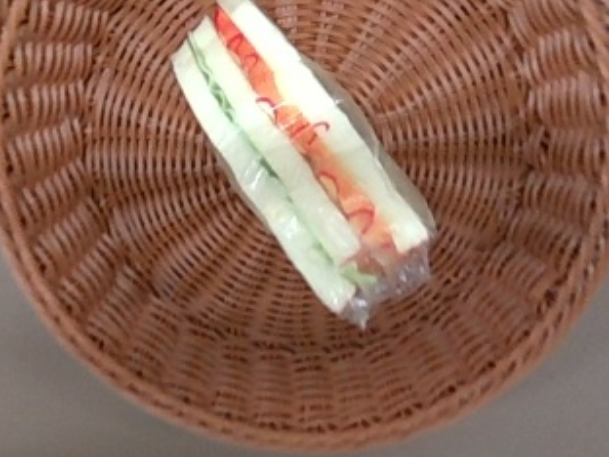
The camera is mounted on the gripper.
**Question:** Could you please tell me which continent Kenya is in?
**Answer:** Kenya is in Africa.

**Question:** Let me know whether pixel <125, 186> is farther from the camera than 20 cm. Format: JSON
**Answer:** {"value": true}

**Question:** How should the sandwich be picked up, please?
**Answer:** Gently, without squeezing the soft bread.

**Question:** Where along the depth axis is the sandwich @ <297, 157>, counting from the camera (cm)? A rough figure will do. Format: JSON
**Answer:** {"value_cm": 29}

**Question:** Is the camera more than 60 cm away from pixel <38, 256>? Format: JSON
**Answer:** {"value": false}

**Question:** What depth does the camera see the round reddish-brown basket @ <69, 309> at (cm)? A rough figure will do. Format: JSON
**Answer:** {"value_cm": 37}

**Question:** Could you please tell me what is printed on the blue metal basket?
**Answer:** The basket is reddish-brown and woven, not blue metal.

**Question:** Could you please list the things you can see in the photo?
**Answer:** A wrapped sandwich and a woven basket.

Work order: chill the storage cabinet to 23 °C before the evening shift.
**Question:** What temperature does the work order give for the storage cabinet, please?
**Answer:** 23 °C.

